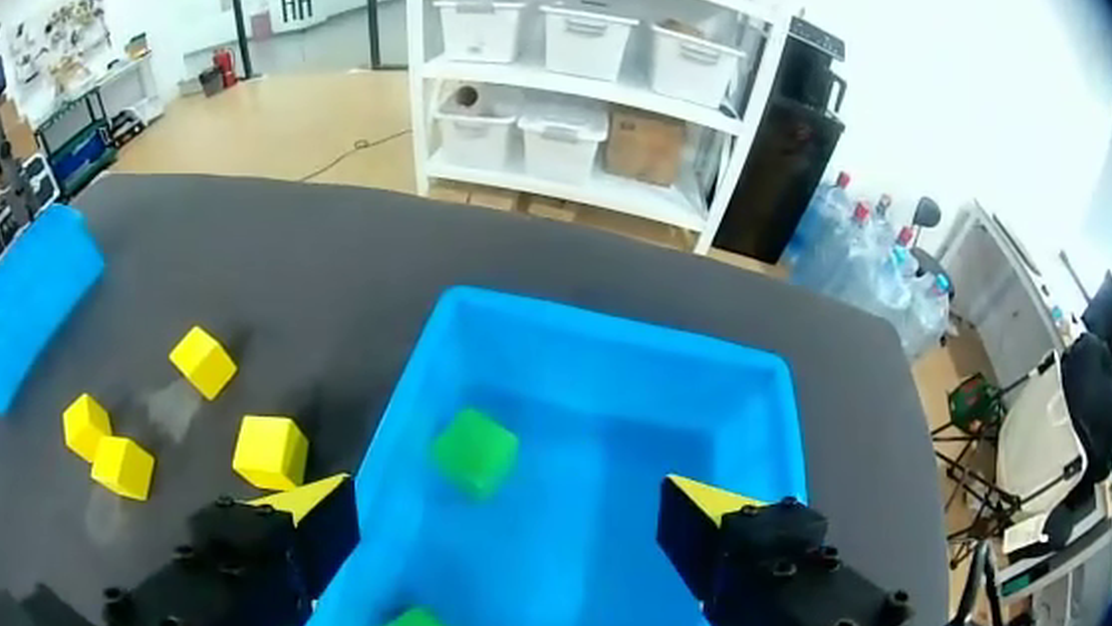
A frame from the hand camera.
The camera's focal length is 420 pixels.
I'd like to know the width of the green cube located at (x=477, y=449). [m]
The width across the green cube located at (x=477, y=449) works out to 0.035 metres.

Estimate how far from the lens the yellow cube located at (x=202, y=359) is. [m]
The distance between the lens and the yellow cube located at (x=202, y=359) is 0.202 metres.

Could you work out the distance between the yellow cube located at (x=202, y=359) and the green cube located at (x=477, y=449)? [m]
A string stretched from the yellow cube located at (x=202, y=359) to the green cube located at (x=477, y=449) would measure 0.179 metres.

